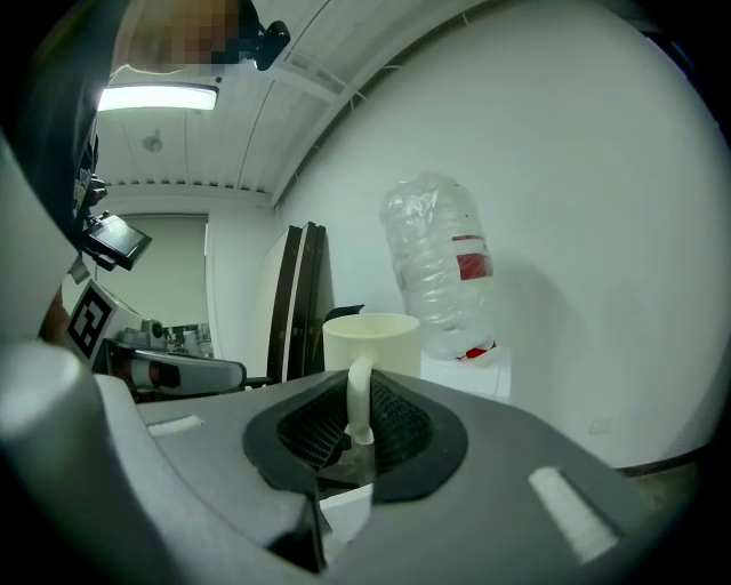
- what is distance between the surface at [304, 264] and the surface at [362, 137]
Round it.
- 1.09 metres
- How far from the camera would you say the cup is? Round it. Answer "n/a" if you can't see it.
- 0.11 metres
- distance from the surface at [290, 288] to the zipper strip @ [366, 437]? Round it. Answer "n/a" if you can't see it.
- n/a
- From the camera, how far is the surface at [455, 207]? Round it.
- 0.34 metres
